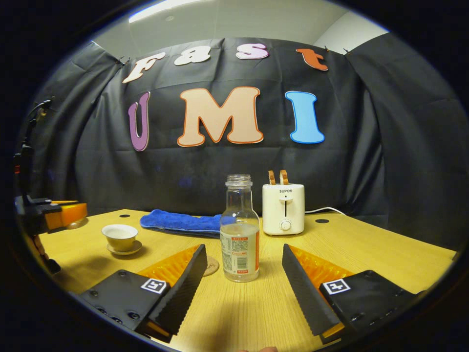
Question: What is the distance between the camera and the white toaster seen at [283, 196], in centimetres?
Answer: Roughly 43.0 cm.

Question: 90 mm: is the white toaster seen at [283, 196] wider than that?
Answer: Yes.

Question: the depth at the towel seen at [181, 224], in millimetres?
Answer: Roughly 441 mm.

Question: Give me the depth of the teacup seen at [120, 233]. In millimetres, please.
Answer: Looks like 250 mm.

